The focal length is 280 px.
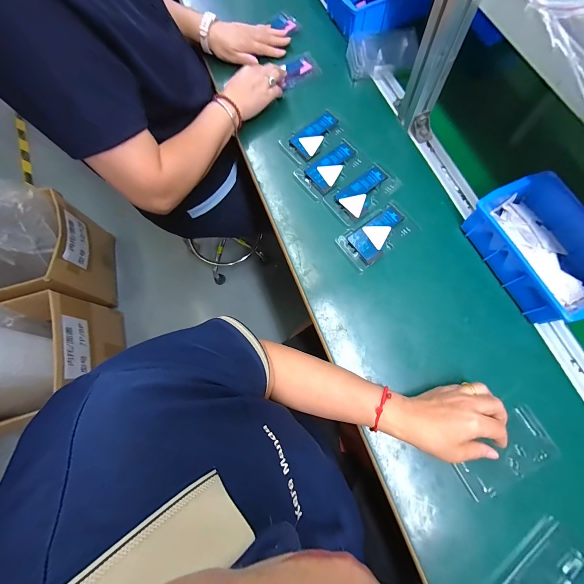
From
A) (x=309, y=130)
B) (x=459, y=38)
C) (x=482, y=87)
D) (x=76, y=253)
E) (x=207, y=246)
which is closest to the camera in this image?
(x=459, y=38)

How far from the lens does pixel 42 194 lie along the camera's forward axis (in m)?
0.934

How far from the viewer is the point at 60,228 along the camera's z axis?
929 millimetres

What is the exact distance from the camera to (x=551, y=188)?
42.7 centimetres

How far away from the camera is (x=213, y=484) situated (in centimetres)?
16.7

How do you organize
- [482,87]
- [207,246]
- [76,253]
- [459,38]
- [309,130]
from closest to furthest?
[459,38]
[309,130]
[482,87]
[76,253]
[207,246]

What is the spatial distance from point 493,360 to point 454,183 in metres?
0.303

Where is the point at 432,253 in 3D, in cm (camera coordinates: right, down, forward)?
(22.6, -6.2, 45.2)

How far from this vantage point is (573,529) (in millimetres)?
339

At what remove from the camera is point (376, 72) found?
0.555 meters

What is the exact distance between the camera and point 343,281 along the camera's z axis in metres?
0.455

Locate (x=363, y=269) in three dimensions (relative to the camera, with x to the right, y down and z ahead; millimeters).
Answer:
(117, -36, 456)

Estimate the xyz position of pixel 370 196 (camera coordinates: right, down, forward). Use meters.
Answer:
(0.135, -0.165, 0.486)

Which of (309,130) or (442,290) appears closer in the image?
(442,290)

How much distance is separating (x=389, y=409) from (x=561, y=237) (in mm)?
391

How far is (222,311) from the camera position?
1.276 meters

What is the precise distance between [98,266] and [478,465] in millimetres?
1283

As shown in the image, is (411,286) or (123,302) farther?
(123,302)

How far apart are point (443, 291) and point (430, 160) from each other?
0.247 m

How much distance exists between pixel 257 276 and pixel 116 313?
0.611 metres

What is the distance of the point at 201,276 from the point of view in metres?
1.296

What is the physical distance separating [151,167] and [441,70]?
18.30 inches

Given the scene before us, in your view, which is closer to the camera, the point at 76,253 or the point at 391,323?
the point at 391,323
